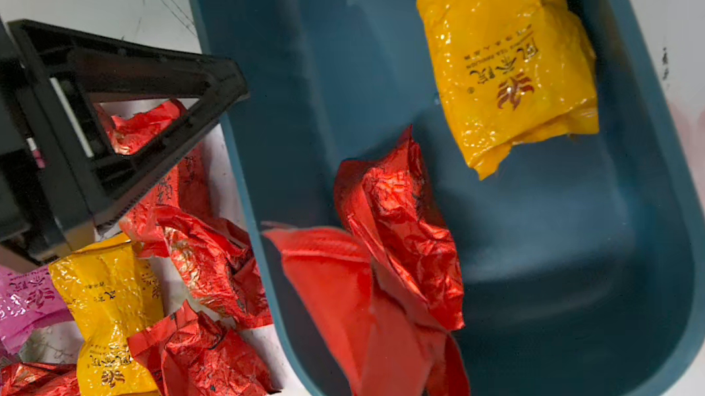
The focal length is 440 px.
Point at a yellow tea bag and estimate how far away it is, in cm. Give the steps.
Position in the image: (509, 48)
Edges: (429, 49), (566, 0)
Size in pixels = sqrt((566 - 429)**2 + (49 - 0)**2) = 145 px
True size ~ 5.5 cm
Depth = focal length * true size / size in pixels = 440 * 5.5 / 145 = 16.7 cm
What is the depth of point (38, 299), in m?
0.315
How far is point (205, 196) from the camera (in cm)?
29.2
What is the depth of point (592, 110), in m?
0.164
